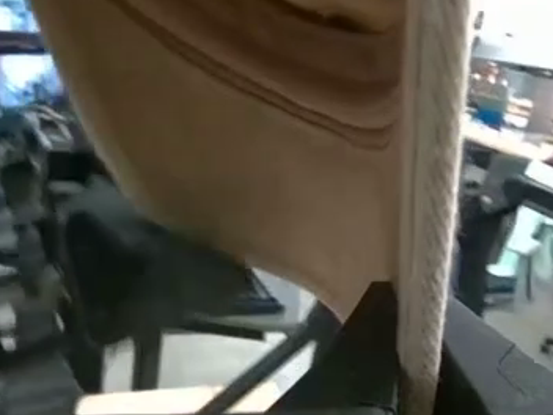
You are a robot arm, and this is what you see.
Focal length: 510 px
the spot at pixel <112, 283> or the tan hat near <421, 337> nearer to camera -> the tan hat near <421, 337>
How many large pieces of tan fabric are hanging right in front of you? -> One
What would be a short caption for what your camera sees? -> Tan fabric item held up in a cluttered workspace
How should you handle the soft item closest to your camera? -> Grip the fabric gently, without pulling or tearing it
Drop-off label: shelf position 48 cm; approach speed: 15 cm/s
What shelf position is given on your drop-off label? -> 48 cm
